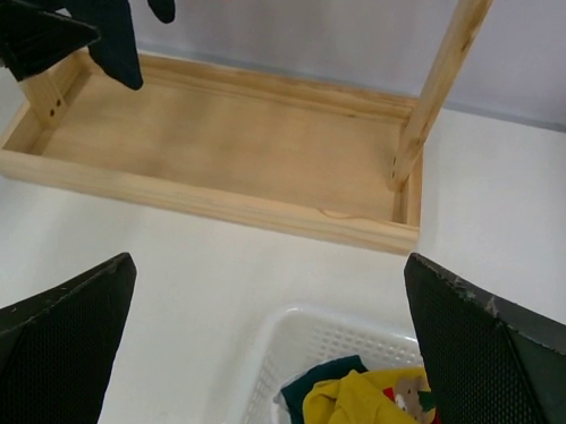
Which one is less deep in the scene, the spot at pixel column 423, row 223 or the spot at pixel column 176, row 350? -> The closer one is the spot at pixel column 176, row 350.
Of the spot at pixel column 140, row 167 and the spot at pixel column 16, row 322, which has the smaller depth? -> Pretty sure it's the spot at pixel column 16, row 322.
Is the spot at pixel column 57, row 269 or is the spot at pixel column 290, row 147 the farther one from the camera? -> The spot at pixel column 290, row 147, by depth.
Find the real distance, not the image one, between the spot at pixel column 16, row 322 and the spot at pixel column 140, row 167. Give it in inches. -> 22.4 inches
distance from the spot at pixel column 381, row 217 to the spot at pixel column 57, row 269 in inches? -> 16.6 inches
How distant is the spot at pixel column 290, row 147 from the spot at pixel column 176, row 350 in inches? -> Estimated: 12.7 inches.
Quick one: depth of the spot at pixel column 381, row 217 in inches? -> Approximately 23.6 inches.
